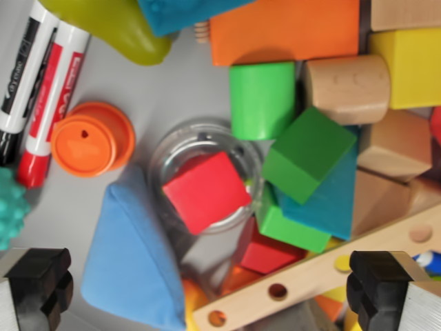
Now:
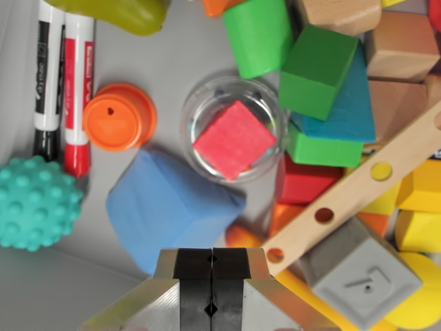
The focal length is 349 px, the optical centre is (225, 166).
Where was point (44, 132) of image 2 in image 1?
[5, 133]
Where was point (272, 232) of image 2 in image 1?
[225, 291]
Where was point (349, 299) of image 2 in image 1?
out of view
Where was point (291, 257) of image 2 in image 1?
[233, 324]
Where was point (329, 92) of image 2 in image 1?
[312, 184]
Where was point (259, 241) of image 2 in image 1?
[205, 296]
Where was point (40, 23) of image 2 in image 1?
[30, 19]
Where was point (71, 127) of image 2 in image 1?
[34, 136]
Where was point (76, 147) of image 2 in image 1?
[35, 156]
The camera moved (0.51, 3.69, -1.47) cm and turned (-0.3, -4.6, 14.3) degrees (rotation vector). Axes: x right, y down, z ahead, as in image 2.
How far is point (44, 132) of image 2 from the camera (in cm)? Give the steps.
Same point in image 1: (5, 133)
Lens distortion: small
Corrected for the turn = (5, 133) rotated by (0.3, 4.6, -14.3) degrees = (41, 182)
Disparity in y = 182 - 132 = 50 px
Pixels from centre = 182 - 166 = 16 px
Depth = (focal length × move down - pixels from centre × move ahead) / disparity = (349 × 3.69 - 16 × (-1.47)) / 50 = (1287.81 - (-23.52)) / 50 = 1311.33 / 50 = 26.2 cm
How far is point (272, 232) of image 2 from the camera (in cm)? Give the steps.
Same point in image 1: (225, 291)
Lens distortion: small
Corrected for the turn = (225, 291) rotated by (0.3, 4.6, -14.3) degrees = (284, 282)
Disparity in y = 282 - 232 = 50 px
Pixels from centre = 282 - 166 = 116 px
Depth = (focal length × move down - pixels from centre × move ahead) / disparity = (349 × 3.69 - 116 × (-1.47)) / 50 = (1287.81 - (-170.52)) / 50 = 1458.33 / 50 = 29.2 cm
